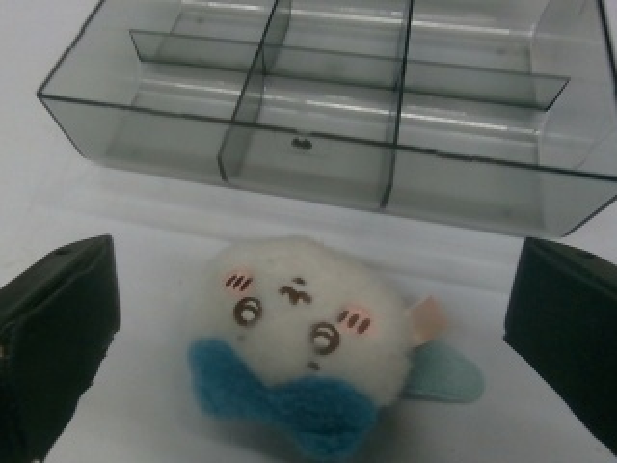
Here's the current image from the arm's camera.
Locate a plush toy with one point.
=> (303, 332)
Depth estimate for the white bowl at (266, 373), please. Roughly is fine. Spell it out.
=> not in this picture
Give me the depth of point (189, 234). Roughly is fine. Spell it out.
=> sixteen centimetres
